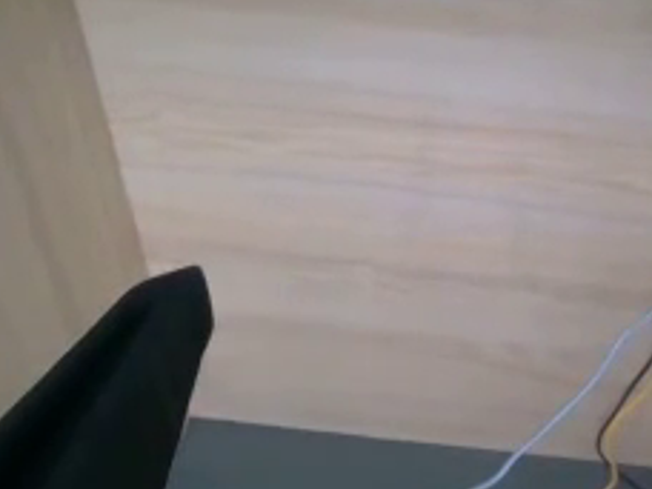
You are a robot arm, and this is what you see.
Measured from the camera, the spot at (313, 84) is 40 inches away.
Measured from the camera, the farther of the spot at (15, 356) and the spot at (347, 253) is the spot at (347, 253).
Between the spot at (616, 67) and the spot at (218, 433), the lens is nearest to the spot at (616, 67).
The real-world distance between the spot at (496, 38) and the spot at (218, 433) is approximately 29 inches.
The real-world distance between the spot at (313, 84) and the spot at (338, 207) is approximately 6 inches.
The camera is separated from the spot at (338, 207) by 44 inches.
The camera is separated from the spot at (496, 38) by 37 inches.
